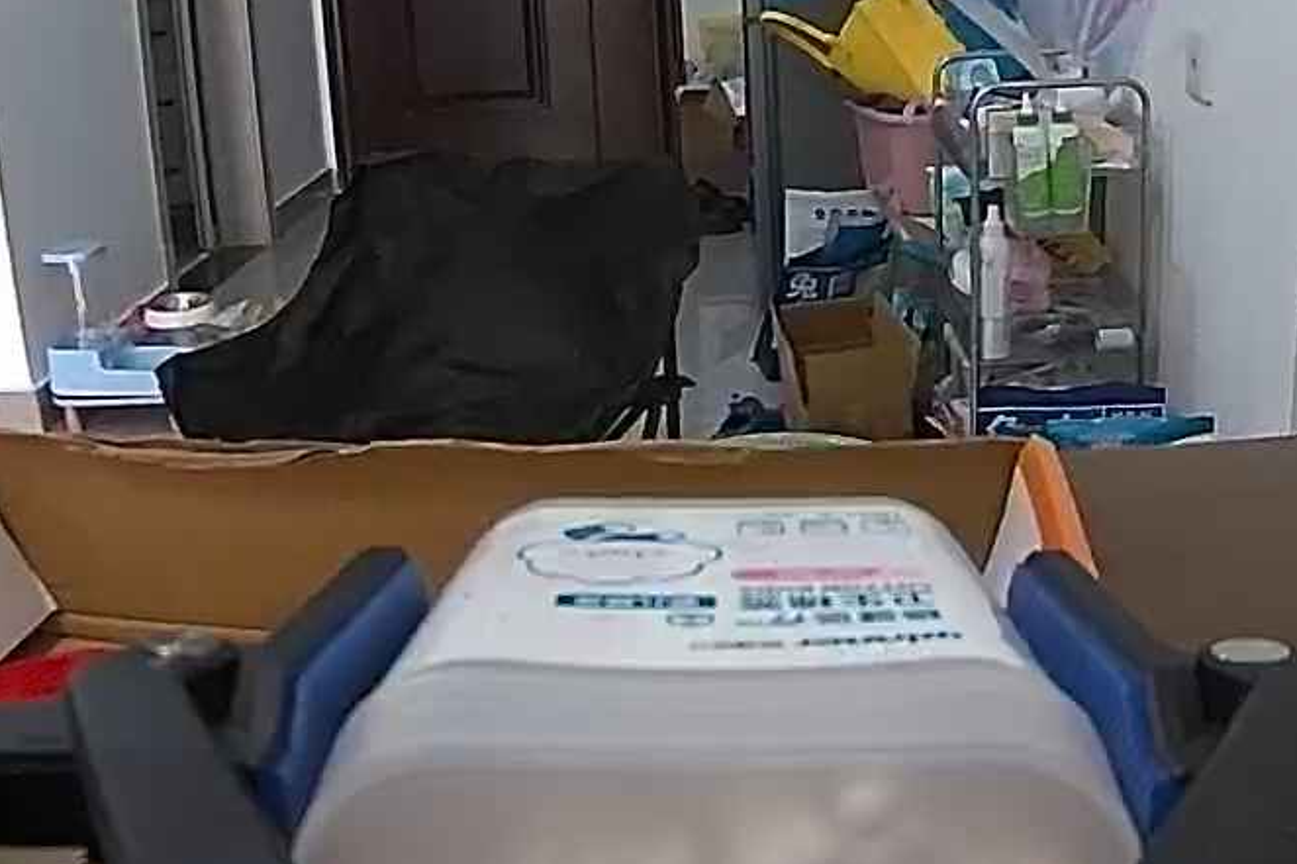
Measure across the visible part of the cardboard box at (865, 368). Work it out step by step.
True size ≈ 19.9 cm
Opposite edges: (790, 368), (917, 368)
Size in pixels = 917 − 790 = 127 px
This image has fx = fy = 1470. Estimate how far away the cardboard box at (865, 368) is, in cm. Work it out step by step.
Distance = focal length × true size ÷ size in pixels = 1470 × 19.9 ÷ 127 = 230.3 cm
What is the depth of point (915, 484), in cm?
37.5
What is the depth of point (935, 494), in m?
0.376
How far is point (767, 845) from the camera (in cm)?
8.7
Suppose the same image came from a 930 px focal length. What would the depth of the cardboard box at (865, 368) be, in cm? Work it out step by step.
Distance = focal length × true size ÷ size in pixels = 930 × 19.9 ÷ 127 = 145.7 cm
